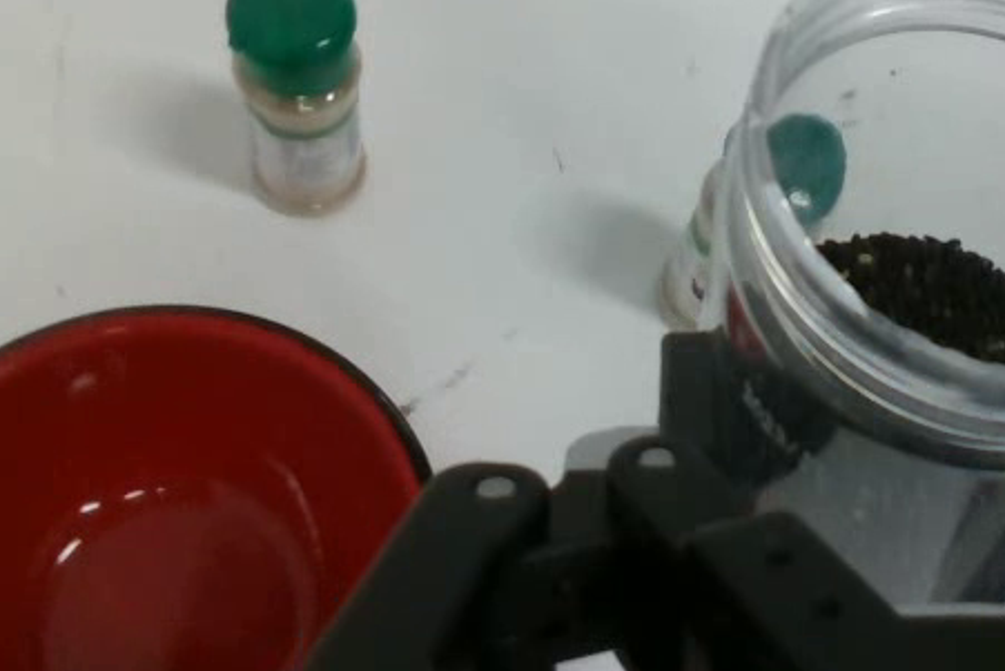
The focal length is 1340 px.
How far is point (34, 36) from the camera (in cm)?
48.3
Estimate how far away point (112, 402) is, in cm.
39.4
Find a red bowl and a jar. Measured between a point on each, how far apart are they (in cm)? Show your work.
Red bowl: pixel (197, 473), depth ≈ 41.4 cm
Jar: pixel (290, 16), depth ≈ 38.8 cm
Gap in the image plane ≈ 14.0 cm
Depth gap = 41.4 − 38.8 = 2.6 cm
Total distance = √(gap in the image plane² + depth gap²) = √(14.0² + 2.6²) = 14.2 cm
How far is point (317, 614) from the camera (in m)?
0.41
